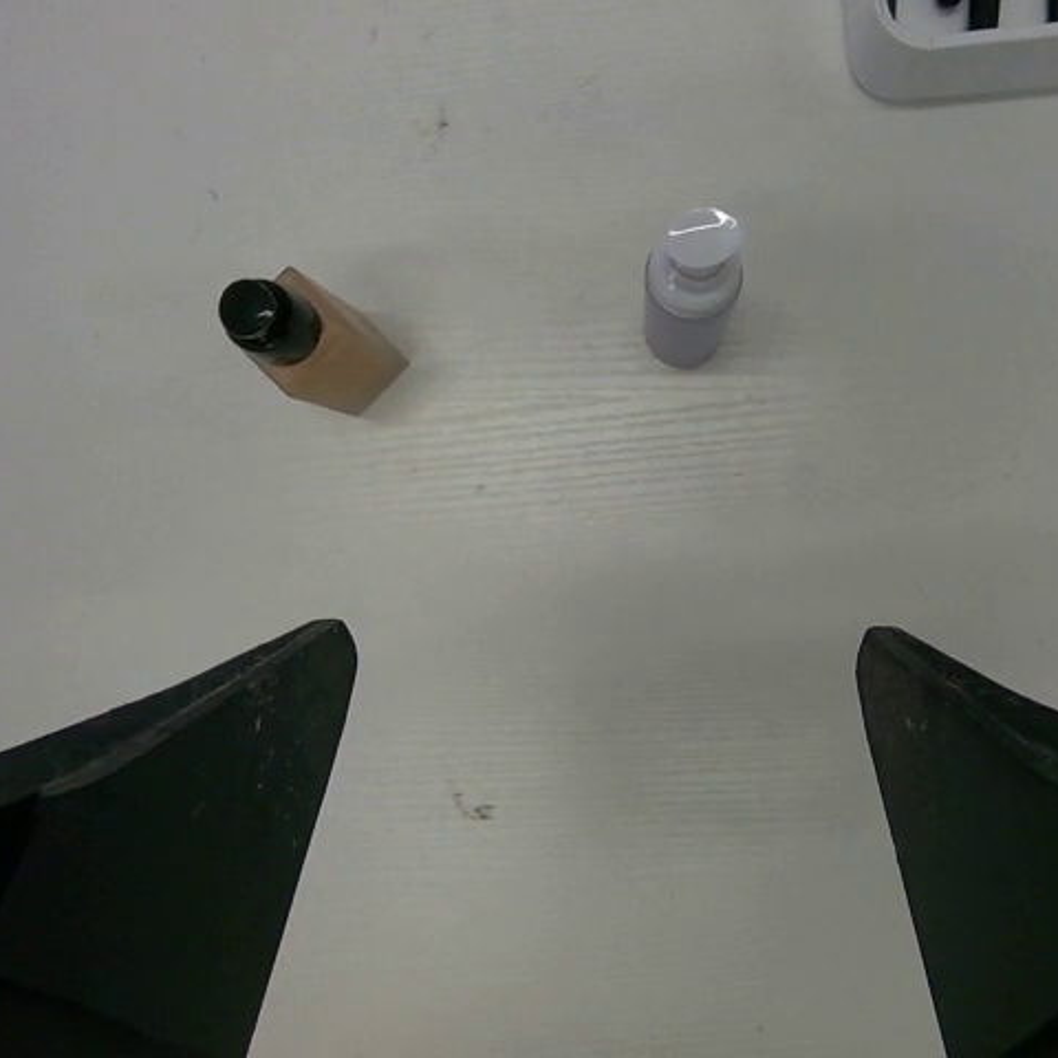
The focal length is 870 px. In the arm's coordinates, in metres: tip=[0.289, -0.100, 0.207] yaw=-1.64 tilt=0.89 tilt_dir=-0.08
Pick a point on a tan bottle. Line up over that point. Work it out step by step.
Tan bottle: at (311, 349)
Going straight down, the gripper lands at: (618, 589)
Offset right in the picture ~ -0.096 m
Offset up in the picture ~ 0.078 m
Picture right, in the arm's axes = (cos(yaw), sin(yaw)) = (cos(-1.64), sin(-1.64)) = (-0.069, -0.998)
Picture up, in the arm's axes = (-sin(yaw), cos(yaw)) = (0.998, -0.069)
Move = offset right * picture right + offset up * picture up = -0.096 * (-0.069, -0.998) + 0.078 * (0.998, -0.069) = (0.084, 0.090) m
Target = tip + move = (0.289, -0.100) + (0.084, 0.090) = (0.373, -0.010) m
Length of the move = sqrt(0.084**2 + 0.090**2) = 0.123 m
Lined up to begin with (within 0.02 m)? 0.123 >= 0.02, so no
